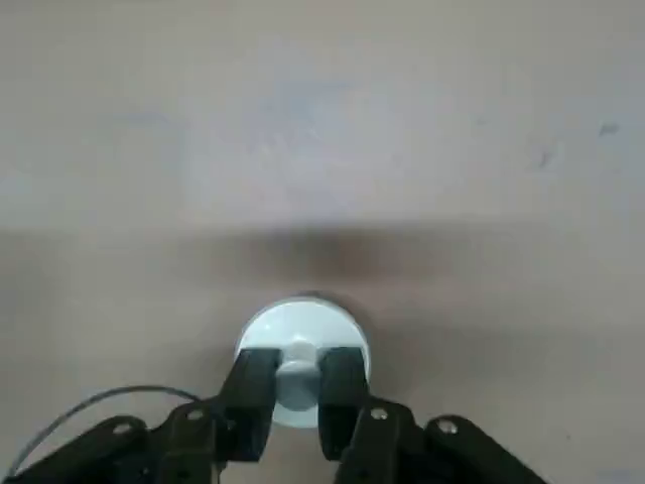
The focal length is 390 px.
Give me the range from the camera to the lid located at (303, 321). In centimetres, please. -> Along the camera's viewing axis, the lid located at (303, 321) is 16.0 cm out.
please estimate depth for the spot at (41, 314)
In centimetres, please. -> In this image, the depth of the spot at (41, 314) is roughly 20.3 cm.
Say how far the spot at (386, 174) is from the lid located at (303, 321). In centimetres, please. -> The distance of the spot at (386, 174) from the lid located at (303, 321) is about 8.3 cm.
Could you estimate how far the spot at (428, 67) is from the camera in centimetres? -> The camera is separated from the spot at (428, 67) by 18.6 cm.
